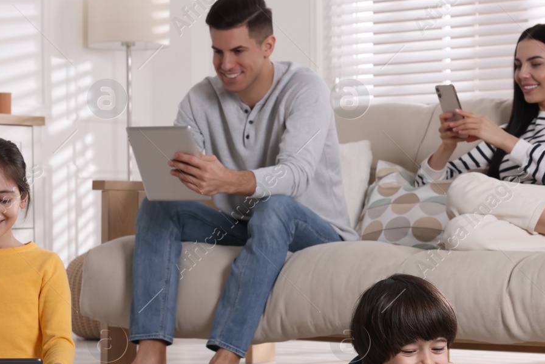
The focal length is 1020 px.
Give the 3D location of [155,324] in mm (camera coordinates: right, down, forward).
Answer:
(-274, 332, 2356)

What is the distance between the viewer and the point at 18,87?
418cm

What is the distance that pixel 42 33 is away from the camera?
4.31m

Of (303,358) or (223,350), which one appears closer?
(223,350)

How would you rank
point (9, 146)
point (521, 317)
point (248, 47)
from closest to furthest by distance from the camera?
point (9, 146) → point (521, 317) → point (248, 47)

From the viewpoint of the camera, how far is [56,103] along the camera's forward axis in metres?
4.34

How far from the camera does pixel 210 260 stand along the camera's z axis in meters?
2.41

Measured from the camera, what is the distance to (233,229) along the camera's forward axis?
98.6 inches

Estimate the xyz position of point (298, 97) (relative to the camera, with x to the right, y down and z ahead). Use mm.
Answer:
(64, -205, 2495)

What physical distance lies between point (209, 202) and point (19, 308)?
1151 millimetres

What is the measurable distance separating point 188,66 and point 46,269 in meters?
3.11

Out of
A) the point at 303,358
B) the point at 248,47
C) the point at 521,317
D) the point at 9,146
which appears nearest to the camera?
the point at 9,146

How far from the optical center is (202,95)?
2.65 metres

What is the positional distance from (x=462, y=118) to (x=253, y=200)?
57 centimetres

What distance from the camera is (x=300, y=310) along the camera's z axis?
2.28m

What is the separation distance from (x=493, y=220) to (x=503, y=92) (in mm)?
1993

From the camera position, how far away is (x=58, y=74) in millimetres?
4368

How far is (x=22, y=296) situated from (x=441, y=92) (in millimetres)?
1291

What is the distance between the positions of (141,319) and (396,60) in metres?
2.37

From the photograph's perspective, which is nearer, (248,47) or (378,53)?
(248,47)

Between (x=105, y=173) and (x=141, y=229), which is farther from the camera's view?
(x=105, y=173)

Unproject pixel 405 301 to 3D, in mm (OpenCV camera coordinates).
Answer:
(180, 162, 1382)

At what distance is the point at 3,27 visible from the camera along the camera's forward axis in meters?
4.13
